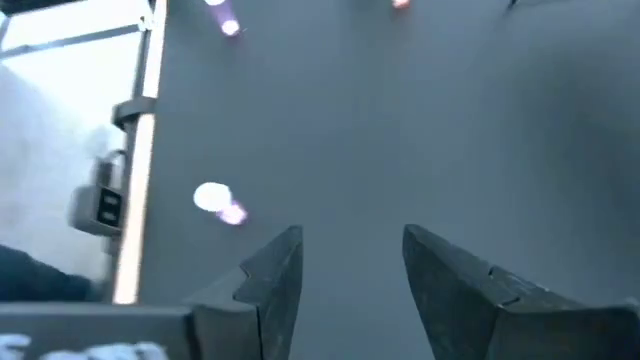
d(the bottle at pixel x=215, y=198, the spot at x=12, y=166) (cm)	188.9
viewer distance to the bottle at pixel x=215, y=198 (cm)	30.2
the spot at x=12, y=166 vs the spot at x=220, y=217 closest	spot at x=220, y=217
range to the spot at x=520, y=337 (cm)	5.2
